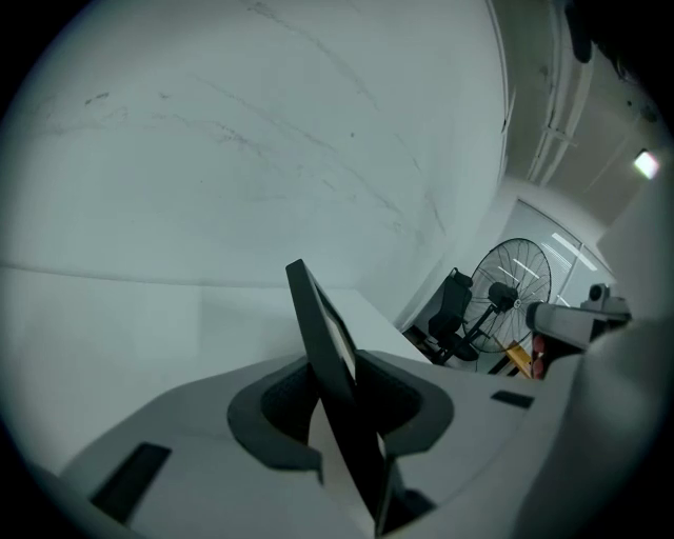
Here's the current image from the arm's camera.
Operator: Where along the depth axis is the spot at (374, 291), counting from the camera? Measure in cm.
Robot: Approx. 50.5 centimeters.
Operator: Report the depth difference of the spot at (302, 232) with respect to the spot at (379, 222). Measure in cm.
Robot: Approx. -9.3 centimeters.
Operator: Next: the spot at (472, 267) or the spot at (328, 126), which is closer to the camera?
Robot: The spot at (328, 126).
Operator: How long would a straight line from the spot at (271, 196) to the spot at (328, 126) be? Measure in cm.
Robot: Approx. 10.8 centimeters.
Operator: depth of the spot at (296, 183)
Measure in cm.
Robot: Approx. 17.6 centimeters.
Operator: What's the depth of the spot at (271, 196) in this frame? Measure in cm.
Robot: Approx. 16.7 centimeters.
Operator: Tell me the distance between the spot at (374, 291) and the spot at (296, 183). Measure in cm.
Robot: Approx. 40.9 centimeters.
